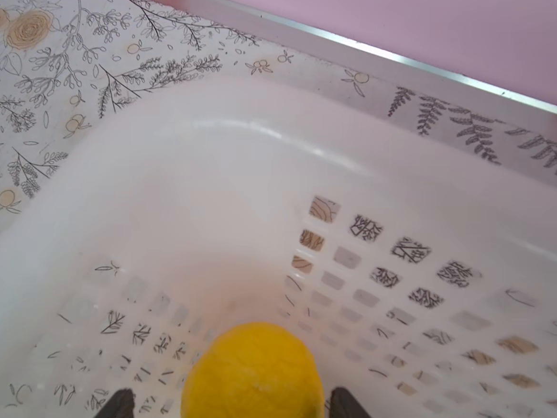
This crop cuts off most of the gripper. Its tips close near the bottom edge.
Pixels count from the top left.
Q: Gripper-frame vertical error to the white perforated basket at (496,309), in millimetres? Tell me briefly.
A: That's 40 mm up, gripper frame.
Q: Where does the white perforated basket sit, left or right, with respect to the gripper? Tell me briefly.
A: Confirmed: right.
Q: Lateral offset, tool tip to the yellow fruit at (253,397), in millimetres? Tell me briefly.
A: Roughly 8 mm to the right.
